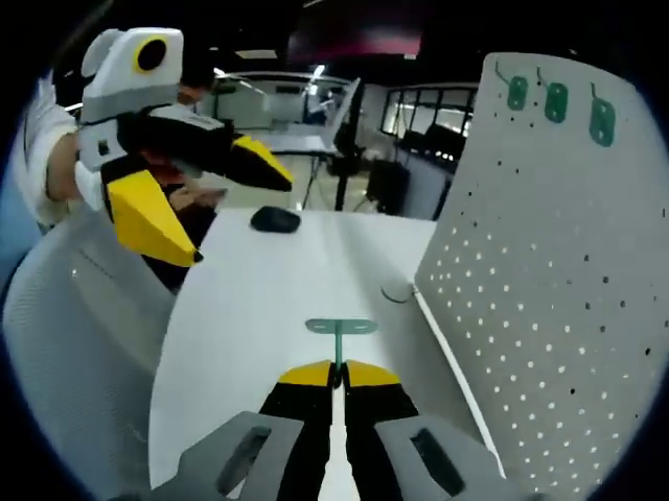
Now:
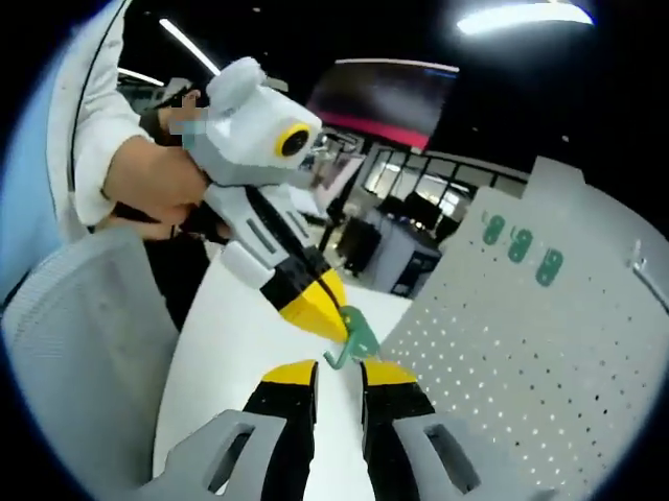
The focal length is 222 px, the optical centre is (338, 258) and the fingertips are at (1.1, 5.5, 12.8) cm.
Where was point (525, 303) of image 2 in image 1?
[584, 176]
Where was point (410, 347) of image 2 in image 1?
[442, 281]
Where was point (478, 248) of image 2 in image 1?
[505, 119]
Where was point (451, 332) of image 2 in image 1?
[488, 254]
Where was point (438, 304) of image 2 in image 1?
[466, 220]
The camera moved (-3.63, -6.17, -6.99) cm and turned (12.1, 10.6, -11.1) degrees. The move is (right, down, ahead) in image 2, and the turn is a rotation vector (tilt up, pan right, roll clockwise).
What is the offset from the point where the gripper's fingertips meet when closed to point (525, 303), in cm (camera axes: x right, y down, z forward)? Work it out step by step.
Match in image 1: (584, 176)
Lens distortion: too large to triangulate
Estimated depth ~ 18.6 cm
Right of the camera ~ 21.8 cm
Down from the camera ~ 5.3 cm
Offset = (right, down, depth) - fingertips = (21.8, 5.3, 18.6) - (1.1, 5.5, 12.8) = (20.7, -0.2, 5.8) cm
Between the fingers? no
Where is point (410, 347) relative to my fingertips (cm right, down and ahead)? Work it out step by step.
Match in image 1: (442, 281)
Lens distortion: too large to triangulate
Estimated depth ~ 33.9 cm
Right of the camera ~ 12.1 cm
Down from the camera ~ 15.0 cm
Offset = (right, down, depth) - fingertips = (12.1, 15.0, 33.9) - (1.1, 5.5, 12.8) = (11.0, 9.5, 21.1) cm
Between the fingers? no
